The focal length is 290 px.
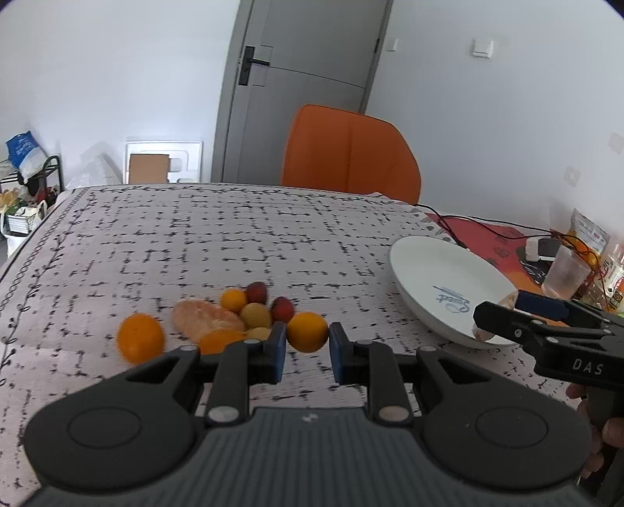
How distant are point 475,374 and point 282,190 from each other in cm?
47.6

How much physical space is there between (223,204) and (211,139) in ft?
4.20

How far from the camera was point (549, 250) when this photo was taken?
0.52 m

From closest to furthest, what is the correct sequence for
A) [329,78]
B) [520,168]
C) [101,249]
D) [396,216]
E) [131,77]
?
[101,249] → [396,216] → [520,168] → [131,77] → [329,78]

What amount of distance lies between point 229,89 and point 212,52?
0.24 m

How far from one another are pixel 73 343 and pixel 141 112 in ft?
5.13

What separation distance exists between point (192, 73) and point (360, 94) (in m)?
1.00

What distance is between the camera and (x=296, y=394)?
0.20 meters

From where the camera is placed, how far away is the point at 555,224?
638 millimetres

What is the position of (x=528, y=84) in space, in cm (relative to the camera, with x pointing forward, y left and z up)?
(63.3, -74.4, 59.7)

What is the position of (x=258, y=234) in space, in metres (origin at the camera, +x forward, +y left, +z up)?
(0.362, 0.064, 0.033)

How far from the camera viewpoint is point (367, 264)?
1.187 feet

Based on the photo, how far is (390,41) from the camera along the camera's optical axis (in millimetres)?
1298

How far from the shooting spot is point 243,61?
4.131 ft

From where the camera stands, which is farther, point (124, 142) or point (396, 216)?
point (124, 142)

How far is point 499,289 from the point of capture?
33.8 cm

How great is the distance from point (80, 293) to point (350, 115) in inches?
32.66

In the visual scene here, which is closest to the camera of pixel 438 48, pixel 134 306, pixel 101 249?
pixel 134 306

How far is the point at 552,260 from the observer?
1.725 feet

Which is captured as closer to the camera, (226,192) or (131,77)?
(226,192)

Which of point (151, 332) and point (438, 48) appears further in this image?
point (438, 48)

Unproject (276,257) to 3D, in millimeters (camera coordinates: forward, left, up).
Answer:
(327, 37, 3)

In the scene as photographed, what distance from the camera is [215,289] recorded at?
261mm
